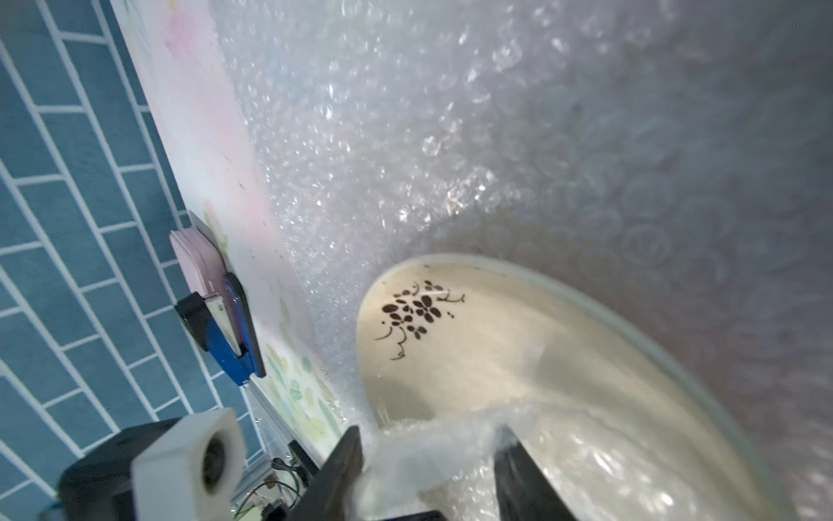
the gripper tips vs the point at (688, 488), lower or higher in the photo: higher
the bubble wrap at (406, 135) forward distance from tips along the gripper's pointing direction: 2.1in
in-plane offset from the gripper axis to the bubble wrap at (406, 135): left by 0.2in and up by 3.1in
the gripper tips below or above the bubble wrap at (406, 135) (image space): below
